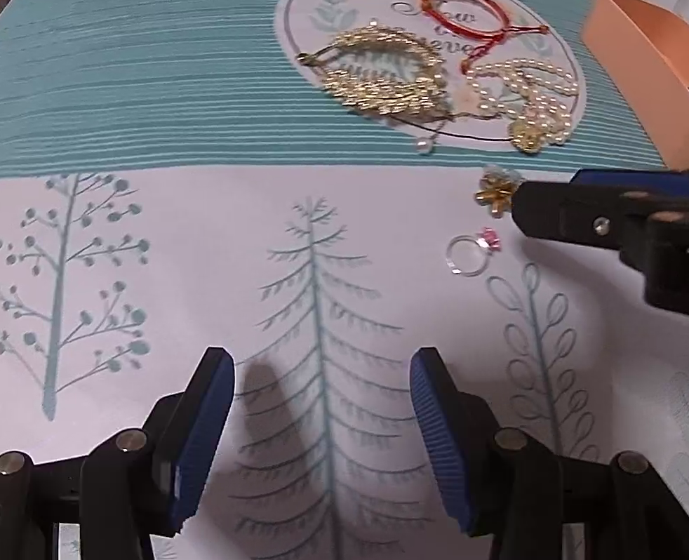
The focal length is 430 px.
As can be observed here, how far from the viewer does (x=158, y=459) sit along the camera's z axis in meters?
0.073

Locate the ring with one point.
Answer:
[472,255]

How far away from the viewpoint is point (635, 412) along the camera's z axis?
0.488ft

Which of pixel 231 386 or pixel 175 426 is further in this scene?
pixel 231 386

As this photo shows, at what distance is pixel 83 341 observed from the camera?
0.137 m

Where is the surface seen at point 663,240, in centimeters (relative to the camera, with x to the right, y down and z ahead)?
(6.8, -0.7, 7.3)

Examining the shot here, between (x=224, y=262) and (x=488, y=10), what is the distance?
10.14 inches

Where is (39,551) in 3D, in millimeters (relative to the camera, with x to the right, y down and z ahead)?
(-53, 51, 51)

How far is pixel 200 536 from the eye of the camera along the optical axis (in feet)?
0.385

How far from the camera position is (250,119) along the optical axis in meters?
0.185

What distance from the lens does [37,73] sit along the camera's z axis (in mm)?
188

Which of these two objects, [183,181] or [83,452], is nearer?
[83,452]

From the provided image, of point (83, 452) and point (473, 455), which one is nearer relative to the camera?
point (473, 455)

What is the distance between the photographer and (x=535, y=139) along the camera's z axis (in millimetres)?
197

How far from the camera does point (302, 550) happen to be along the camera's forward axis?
0.120 meters

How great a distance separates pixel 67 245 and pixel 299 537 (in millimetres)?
141

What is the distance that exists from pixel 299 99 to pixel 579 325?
165 millimetres

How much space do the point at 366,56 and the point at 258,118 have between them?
0.075 m
